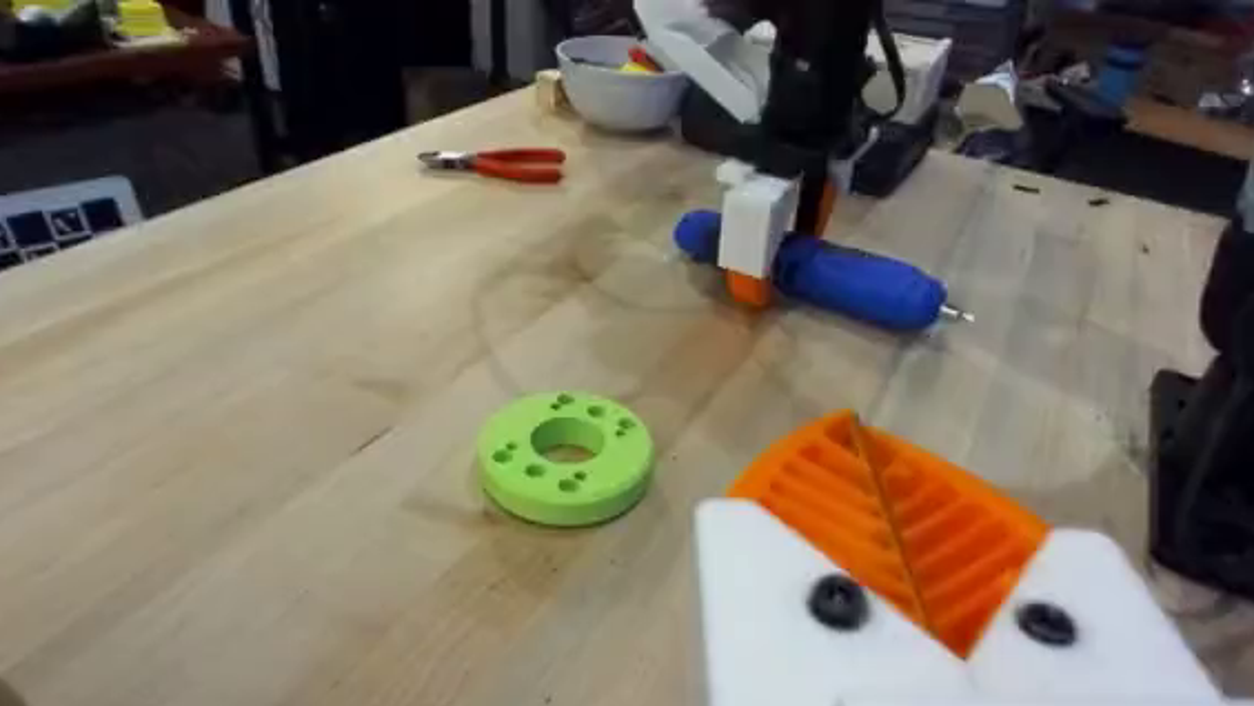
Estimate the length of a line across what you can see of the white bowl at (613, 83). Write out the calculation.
Real size: about 12.5 cm
Edges: (562, 84), (682, 84)
Apparent size = 682 - 562 = 120 px
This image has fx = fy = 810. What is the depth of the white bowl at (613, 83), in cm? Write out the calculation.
Depth = focal length * real size / apparent size = 810 * 12.5 / 120 = 84.4 cm
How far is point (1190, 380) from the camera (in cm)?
53.5
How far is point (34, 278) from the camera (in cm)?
52.8
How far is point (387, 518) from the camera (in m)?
0.385
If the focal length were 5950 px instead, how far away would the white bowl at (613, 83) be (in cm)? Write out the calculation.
Depth = focal length * real size / apparent size = 5950 * 12.5 / 120 = 619.8 cm
